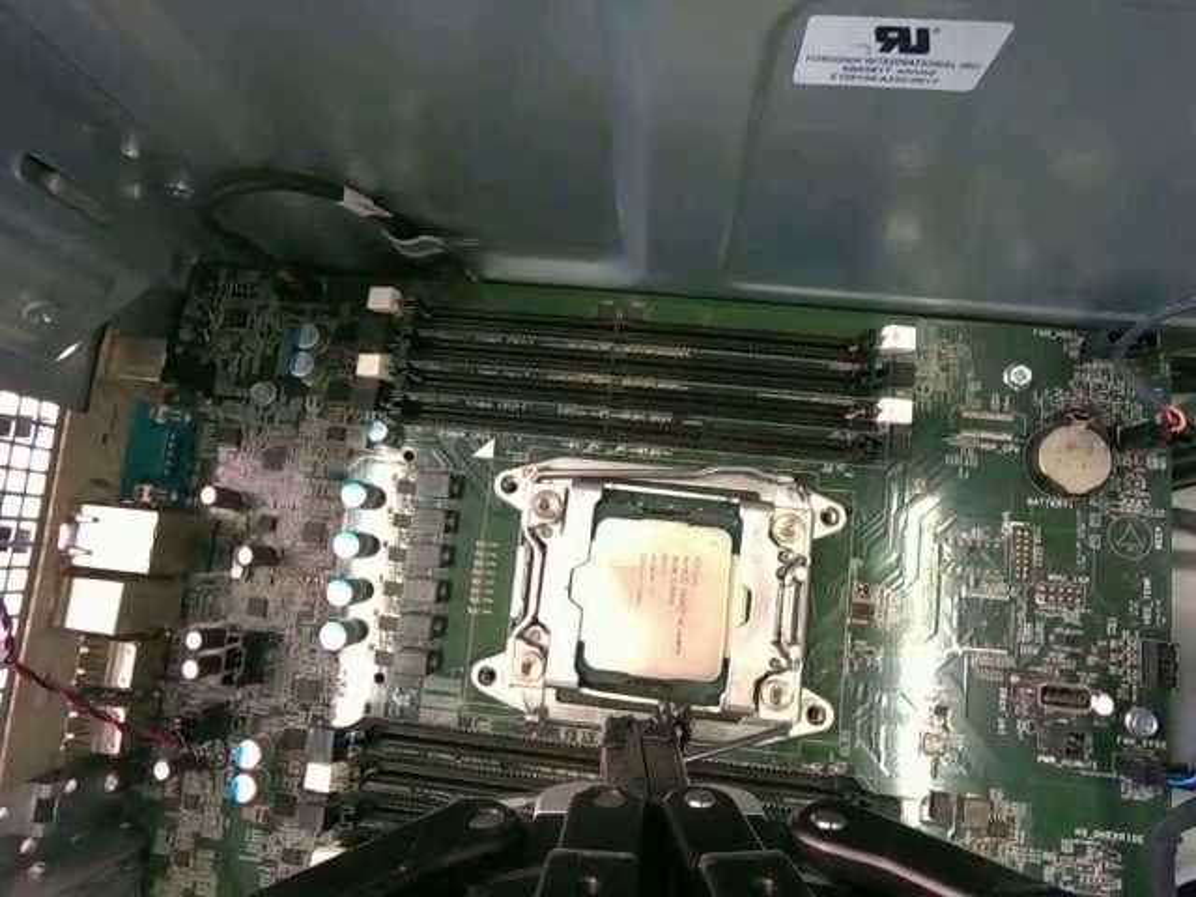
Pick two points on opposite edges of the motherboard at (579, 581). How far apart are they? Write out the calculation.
Real size ≈ 29.2 cm
Edge pixels: (187, 582), (1169, 580)
Size in the image = √((1169 - 187)² + (582 - 580)²) = 982 px
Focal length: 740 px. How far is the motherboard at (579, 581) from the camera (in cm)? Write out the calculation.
Distance = focal length · real size / size in the image = 740 · 29.2 / 982 = 22.0 cm
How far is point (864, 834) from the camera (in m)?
0.102
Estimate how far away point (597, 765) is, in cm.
20.9
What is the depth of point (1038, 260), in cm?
18.7
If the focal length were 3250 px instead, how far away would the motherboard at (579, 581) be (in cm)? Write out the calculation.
Distance = focal length · real size / size in the image = 3250 · 29.2 / 982 = 96.6 cm
